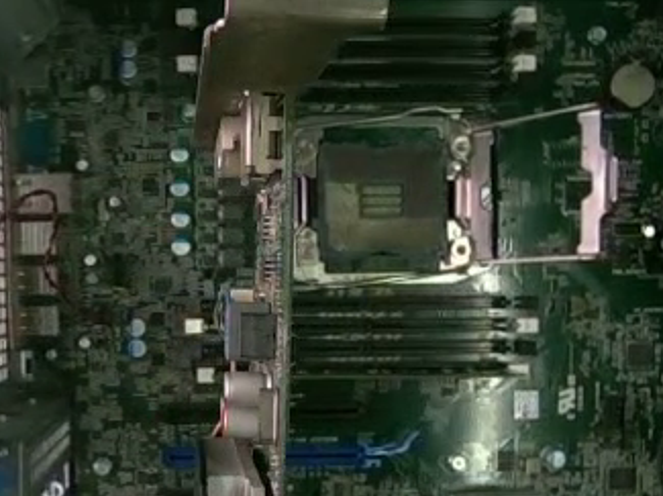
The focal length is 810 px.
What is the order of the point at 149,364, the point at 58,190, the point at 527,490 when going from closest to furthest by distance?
the point at 58,190, the point at 149,364, the point at 527,490

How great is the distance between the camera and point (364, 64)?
38.1 cm

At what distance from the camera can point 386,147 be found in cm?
38.0

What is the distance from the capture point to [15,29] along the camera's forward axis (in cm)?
28.3

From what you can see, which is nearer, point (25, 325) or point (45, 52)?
point (25, 325)

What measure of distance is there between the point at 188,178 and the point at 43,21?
9.5cm

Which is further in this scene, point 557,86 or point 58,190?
point 557,86

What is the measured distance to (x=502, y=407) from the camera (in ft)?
1.260

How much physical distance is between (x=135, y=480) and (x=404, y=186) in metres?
0.183

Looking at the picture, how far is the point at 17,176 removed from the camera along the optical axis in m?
0.328

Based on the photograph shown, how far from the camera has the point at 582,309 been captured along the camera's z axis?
390mm

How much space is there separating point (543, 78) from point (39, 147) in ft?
0.756

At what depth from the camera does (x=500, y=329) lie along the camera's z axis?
0.382 meters

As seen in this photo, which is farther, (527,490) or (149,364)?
(527,490)

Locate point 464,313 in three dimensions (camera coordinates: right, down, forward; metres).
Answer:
(0.060, 0.031, 0.381)

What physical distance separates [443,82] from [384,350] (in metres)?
0.123

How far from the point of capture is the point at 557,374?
389 millimetres

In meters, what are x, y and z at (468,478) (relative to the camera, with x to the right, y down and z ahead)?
(0.064, 0.108, 0.379)

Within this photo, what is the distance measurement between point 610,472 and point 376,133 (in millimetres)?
192

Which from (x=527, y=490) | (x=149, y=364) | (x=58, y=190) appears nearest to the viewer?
(x=58, y=190)

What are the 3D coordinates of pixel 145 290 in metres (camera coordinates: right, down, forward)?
(-0.084, 0.019, 0.361)

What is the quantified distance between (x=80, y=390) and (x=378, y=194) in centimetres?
16.3

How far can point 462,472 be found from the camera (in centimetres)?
37.9
